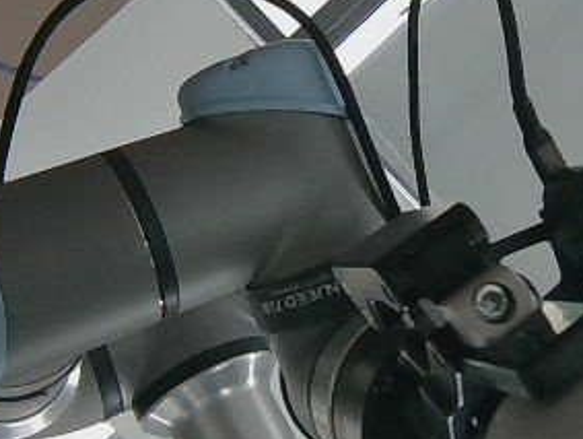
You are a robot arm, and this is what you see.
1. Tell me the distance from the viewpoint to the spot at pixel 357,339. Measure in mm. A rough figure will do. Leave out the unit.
408
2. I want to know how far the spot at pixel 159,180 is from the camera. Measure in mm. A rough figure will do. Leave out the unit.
443
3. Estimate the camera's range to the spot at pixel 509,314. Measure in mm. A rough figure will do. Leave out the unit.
221
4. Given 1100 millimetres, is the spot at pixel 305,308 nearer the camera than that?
Yep
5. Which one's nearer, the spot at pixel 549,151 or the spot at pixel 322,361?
spot at pixel 549,151
